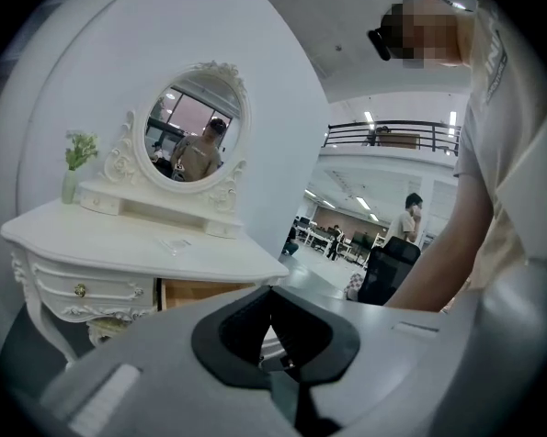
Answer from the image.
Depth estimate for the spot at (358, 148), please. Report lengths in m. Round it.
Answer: 2.54 meters
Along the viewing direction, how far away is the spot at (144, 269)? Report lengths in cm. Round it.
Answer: 25 centimeters
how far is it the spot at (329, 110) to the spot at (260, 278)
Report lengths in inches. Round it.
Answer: 59 inches
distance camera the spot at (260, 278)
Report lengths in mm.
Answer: 462 millimeters
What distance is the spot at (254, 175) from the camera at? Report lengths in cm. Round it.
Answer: 83 centimeters
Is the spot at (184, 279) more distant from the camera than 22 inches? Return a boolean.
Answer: False
